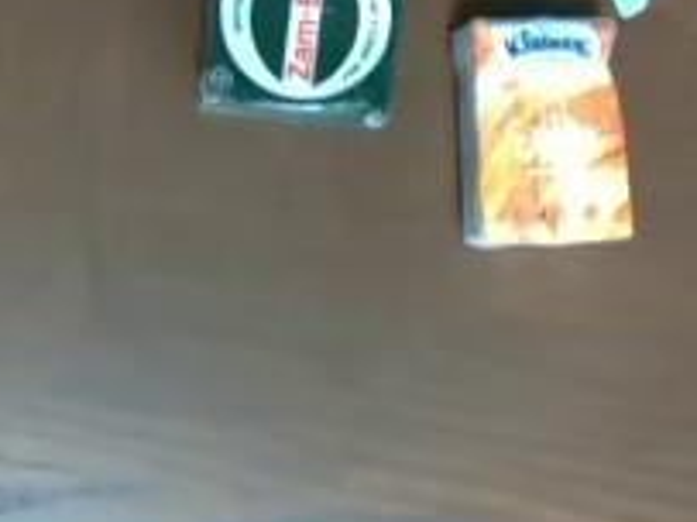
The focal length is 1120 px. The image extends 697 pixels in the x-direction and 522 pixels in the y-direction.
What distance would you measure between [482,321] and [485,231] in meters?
0.04

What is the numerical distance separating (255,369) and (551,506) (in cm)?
11.2

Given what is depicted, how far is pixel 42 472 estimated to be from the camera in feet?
1.20

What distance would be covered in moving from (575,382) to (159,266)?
149 mm

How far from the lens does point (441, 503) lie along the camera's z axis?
0.39m

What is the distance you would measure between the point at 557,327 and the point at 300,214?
0.10 meters

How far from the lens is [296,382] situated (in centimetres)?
38.0

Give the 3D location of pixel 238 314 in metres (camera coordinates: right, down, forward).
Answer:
(-0.038, 0.018, 0.377)

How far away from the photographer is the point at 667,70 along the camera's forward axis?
0.40 meters

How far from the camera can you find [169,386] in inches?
14.70

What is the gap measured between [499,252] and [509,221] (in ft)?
0.10

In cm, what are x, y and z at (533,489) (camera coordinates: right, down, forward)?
(6.3, 7.8, 39.1)

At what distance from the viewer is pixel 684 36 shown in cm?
40.2

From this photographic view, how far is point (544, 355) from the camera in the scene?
0.39 m

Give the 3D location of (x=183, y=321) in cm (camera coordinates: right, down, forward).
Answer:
(-5.6, 2.0, 37.4)

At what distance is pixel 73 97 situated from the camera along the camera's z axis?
1.212ft

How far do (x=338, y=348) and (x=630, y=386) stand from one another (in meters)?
0.10

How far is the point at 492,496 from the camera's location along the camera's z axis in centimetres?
38.9
